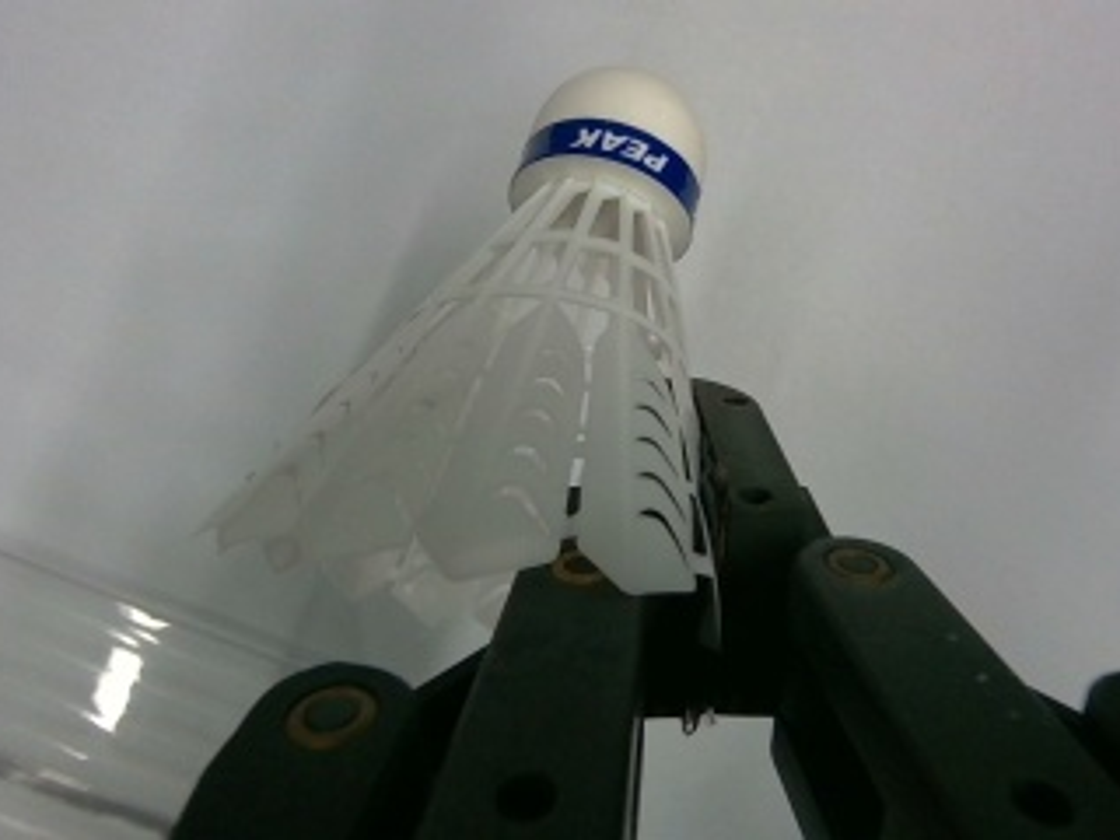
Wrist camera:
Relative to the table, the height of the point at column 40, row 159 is 0.0 centimetres.
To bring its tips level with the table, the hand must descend 8.7 centimetres.
